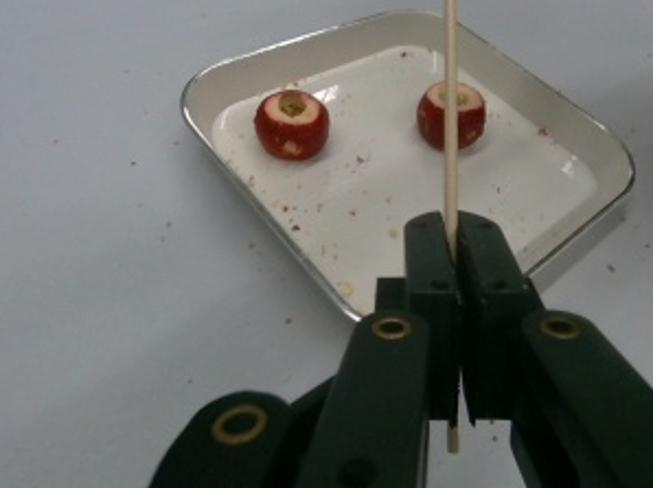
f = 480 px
The real-world width of the red fruit seen at (290, 121) is close to three centimetres.
The distance from the camera to the red fruit seen at (290, 121) is eighteen centimetres.
